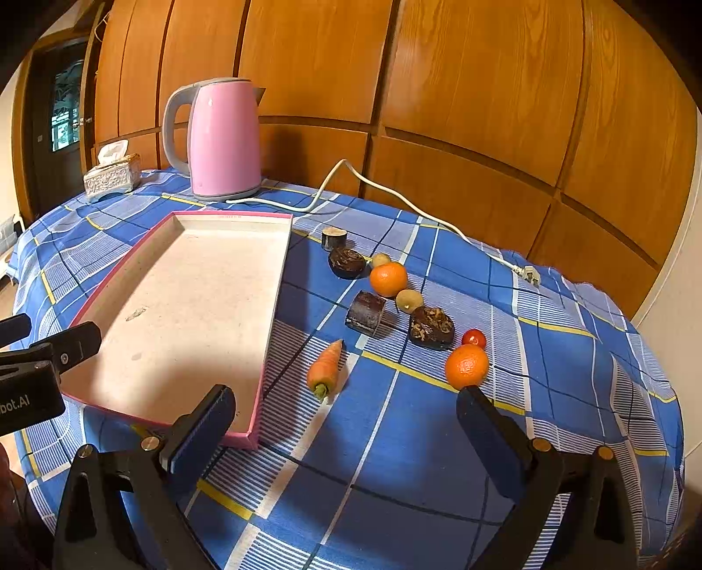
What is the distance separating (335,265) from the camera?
30.4 cm

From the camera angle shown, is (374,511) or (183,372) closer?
(374,511)

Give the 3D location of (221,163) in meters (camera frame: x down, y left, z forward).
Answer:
(-0.258, 0.223, 0.403)

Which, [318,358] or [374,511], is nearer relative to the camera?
[374,511]

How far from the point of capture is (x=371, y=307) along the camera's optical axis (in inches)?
9.06

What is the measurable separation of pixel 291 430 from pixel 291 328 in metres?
0.098

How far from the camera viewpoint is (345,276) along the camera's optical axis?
12.10 inches

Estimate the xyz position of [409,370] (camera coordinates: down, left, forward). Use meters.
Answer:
(0.055, -0.055, 0.223)

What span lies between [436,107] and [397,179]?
177mm

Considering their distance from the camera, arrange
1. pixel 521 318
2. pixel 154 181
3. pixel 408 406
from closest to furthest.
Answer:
pixel 408 406 → pixel 521 318 → pixel 154 181

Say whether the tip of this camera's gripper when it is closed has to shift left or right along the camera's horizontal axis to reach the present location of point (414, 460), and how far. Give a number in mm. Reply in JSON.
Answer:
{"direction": "right", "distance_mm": 46}

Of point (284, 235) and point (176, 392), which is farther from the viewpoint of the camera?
point (284, 235)

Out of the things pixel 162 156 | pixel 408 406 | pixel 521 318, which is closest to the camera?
pixel 408 406

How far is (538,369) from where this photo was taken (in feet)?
0.787

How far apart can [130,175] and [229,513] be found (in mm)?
829

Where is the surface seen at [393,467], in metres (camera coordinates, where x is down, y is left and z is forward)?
(0.105, -0.032, 0.153)

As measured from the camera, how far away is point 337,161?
0.520 metres

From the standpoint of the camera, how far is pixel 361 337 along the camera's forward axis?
0.802 feet

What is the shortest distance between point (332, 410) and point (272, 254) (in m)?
0.210

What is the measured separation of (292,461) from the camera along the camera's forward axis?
14.6 cm

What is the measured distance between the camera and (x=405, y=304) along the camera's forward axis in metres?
0.272

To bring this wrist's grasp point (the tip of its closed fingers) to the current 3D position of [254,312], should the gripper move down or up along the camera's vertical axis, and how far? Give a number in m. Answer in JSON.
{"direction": "up", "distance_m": 0.031}

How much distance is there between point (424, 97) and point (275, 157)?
0.364m

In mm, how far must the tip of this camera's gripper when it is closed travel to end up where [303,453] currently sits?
67

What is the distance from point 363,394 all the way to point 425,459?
0.068 metres

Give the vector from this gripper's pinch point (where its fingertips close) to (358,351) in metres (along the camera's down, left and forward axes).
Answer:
(0.003, -0.011, 0.102)

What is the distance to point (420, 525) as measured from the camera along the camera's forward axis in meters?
0.120
